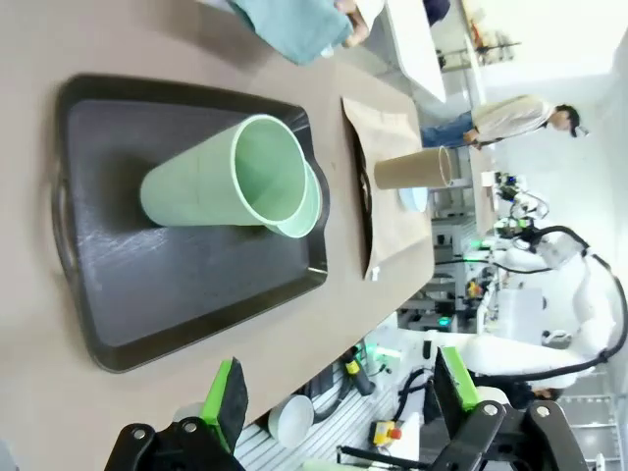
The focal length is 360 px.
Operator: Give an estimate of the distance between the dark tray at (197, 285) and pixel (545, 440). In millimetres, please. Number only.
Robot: 381
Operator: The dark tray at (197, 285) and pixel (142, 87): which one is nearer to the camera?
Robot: pixel (142, 87)
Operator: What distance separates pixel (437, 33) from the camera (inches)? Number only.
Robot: 147.0
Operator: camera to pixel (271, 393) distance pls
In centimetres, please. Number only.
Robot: 49.7
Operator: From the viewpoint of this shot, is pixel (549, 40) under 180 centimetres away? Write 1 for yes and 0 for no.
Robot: 0
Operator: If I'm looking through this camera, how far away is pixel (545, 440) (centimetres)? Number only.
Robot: 7.1
